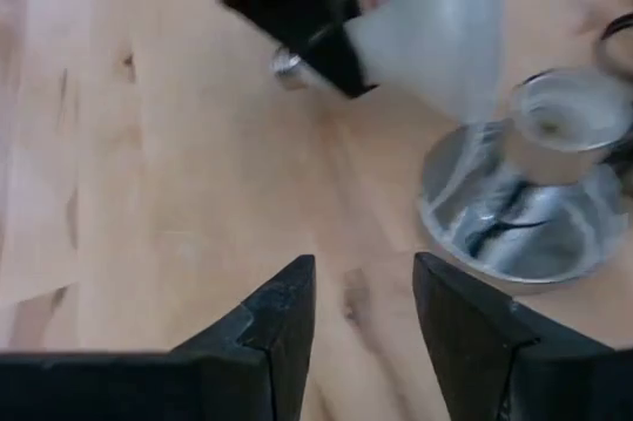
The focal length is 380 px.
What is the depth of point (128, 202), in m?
0.231
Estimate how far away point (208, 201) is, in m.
0.226
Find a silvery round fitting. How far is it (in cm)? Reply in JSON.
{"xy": [572, 110], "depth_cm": 14.6}
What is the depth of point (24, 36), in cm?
32.7
